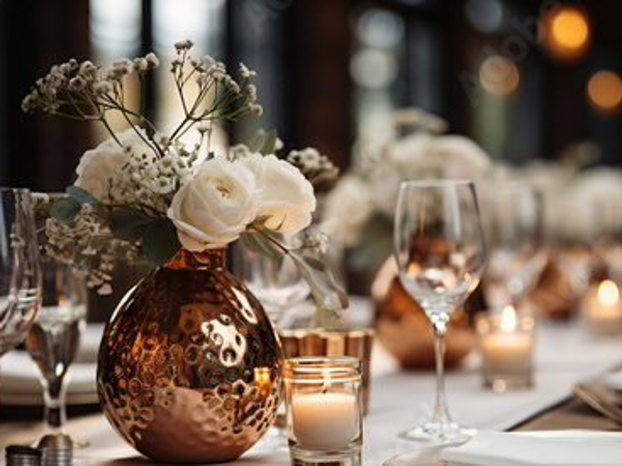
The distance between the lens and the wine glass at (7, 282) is 38.6 inches.
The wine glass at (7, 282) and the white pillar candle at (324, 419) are 9.3 inches apart.
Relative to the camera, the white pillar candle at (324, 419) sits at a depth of 41.9 inches.
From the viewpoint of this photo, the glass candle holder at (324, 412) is 41.8 inches away.
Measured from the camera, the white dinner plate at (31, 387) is 50.8 inches away.
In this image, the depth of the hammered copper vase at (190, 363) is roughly 42.5 inches.
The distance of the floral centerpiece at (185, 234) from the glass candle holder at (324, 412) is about 6.1 inches.
